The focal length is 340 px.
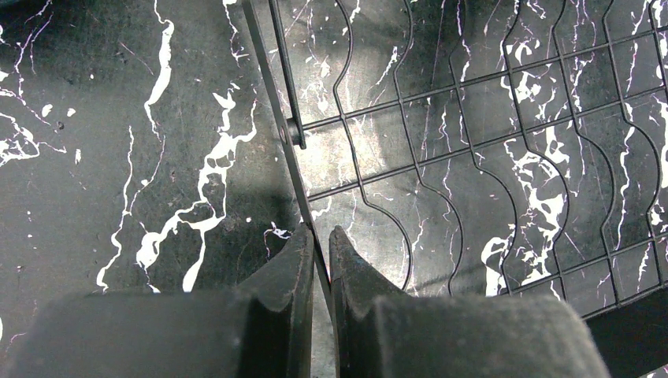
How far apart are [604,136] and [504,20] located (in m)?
0.111

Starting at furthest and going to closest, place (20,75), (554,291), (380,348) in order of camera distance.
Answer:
(554,291) → (20,75) → (380,348)

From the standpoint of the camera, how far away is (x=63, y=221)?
185 millimetres

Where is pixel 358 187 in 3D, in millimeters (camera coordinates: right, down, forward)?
(19, -3, 212)

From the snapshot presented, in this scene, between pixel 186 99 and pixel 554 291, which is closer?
pixel 186 99

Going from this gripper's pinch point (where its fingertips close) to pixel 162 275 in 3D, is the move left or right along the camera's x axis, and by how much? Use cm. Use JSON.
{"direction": "left", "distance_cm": 9.2}

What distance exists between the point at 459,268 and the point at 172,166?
0.191m

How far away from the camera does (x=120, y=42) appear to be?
18.7 centimetres

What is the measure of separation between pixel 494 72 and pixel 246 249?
19.7 cm

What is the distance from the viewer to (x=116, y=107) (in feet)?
0.615

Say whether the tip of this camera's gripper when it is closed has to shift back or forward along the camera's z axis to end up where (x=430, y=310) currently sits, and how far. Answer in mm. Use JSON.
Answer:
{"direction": "back", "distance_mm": 117}

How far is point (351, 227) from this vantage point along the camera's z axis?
212mm

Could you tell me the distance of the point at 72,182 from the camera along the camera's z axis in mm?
185

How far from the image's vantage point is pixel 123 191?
0.189 meters

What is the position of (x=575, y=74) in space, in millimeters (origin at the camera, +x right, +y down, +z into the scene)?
(174, -83, 236)

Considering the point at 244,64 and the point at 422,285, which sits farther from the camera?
the point at 422,285

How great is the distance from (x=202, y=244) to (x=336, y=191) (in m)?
0.085

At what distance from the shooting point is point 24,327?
7.20 inches

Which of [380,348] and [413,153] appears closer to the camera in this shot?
[380,348]

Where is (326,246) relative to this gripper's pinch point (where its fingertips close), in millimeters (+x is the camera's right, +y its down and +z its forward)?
(2, 15, 60)

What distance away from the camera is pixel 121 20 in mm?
186

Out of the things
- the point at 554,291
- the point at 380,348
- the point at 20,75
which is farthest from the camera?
the point at 554,291

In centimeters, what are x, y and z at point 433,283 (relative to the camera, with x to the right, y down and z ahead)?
(6.9, 5.9, 22.2)

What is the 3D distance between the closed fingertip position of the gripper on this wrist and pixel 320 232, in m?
0.060

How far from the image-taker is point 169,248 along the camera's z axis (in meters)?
0.194

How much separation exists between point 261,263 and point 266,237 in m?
0.016

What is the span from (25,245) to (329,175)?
0.562 feet
